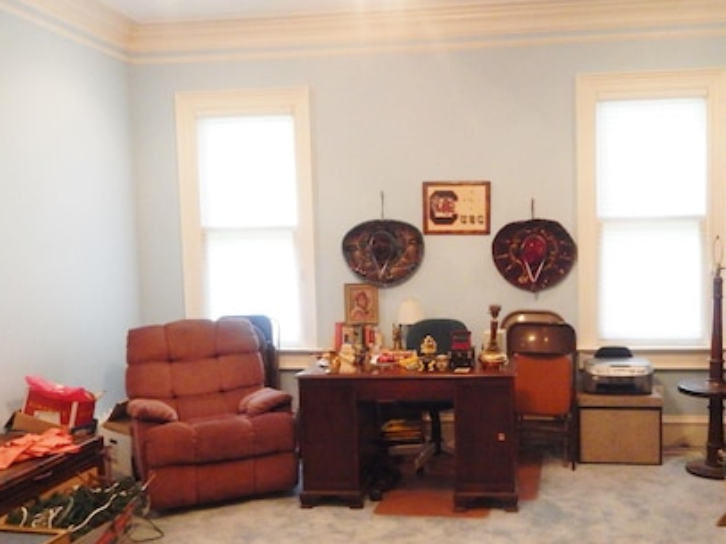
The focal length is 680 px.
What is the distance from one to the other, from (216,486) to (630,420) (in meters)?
2.45

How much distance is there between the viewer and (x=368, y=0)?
430 cm

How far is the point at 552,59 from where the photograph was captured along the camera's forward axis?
437 cm

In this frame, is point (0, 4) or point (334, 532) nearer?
point (334, 532)

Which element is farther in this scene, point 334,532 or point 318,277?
point 318,277

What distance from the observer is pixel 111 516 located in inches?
120

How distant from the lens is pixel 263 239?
16.0ft

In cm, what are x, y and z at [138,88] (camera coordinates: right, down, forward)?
(-155, -127, 498)

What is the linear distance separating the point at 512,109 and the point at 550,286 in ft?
3.93

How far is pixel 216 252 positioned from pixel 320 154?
40.1 inches

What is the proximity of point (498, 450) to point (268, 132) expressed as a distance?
273 centimetres

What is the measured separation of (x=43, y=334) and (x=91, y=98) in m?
1.56

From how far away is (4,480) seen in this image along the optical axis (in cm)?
290

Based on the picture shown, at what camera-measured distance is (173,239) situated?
4983 millimetres

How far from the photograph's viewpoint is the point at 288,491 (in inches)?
151

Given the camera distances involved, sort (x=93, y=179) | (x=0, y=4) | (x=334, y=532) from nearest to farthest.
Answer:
(x=334, y=532) < (x=0, y=4) < (x=93, y=179)

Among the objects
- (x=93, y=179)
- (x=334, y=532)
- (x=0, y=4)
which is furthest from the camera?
(x=93, y=179)

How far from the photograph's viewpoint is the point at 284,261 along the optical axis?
4.83 meters

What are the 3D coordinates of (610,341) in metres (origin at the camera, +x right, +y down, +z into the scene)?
(1.67, 0.47, 4.37)

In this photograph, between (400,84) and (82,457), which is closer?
(82,457)

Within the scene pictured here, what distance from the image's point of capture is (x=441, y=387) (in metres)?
3.45

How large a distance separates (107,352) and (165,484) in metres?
1.36

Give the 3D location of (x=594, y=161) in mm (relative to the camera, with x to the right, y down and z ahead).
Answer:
(1523, -725, 4327)
